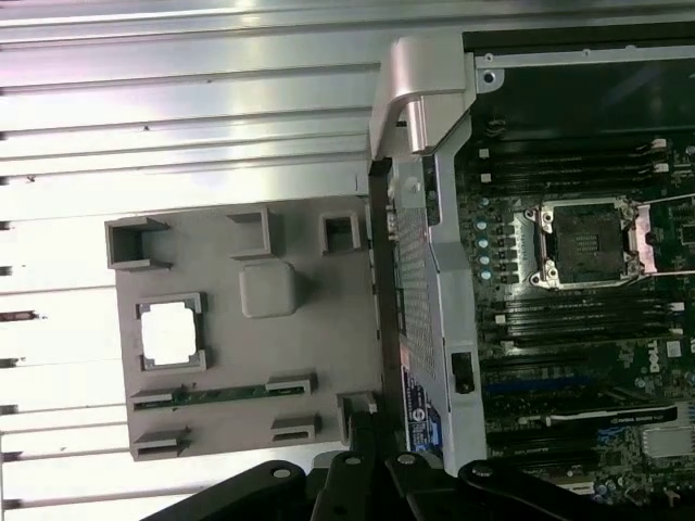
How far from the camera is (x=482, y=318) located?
0.357 meters

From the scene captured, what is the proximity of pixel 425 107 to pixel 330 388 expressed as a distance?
24.3 centimetres

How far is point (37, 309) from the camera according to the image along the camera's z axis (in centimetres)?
37.0

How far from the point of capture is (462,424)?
205 millimetres

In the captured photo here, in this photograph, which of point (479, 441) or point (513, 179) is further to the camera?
point (513, 179)

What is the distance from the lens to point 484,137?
35.3cm

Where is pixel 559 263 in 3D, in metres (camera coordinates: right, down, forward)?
(0.180, -0.003, 0.360)

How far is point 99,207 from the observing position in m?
0.374

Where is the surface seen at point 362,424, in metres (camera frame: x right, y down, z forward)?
(0.005, 0.053, 0.143)

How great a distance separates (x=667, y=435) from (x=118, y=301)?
0.472 meters

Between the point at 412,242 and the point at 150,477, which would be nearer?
the point at 412,242

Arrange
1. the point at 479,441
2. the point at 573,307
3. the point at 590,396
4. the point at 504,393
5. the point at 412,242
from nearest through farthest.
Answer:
the point at 479,441, the point at 412,242, the point at 590,396, the point at 504,393, the point at 573,307

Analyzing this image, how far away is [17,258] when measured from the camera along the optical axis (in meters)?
0.372

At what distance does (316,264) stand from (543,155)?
215 millimetres

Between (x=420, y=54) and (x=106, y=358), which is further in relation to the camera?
(x=106, y=358)

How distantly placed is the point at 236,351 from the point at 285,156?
174 mm

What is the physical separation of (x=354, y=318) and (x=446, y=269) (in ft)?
0.561

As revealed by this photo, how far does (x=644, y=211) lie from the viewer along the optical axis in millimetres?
353

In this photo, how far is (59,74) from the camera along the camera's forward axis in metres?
0.378

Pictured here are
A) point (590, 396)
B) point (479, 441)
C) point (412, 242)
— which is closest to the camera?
point (479, 441)

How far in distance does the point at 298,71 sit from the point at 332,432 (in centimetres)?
31.8

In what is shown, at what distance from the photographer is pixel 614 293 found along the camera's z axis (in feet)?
1.186

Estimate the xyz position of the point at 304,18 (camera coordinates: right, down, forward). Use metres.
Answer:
(-0.037, -0.224, 0.386)
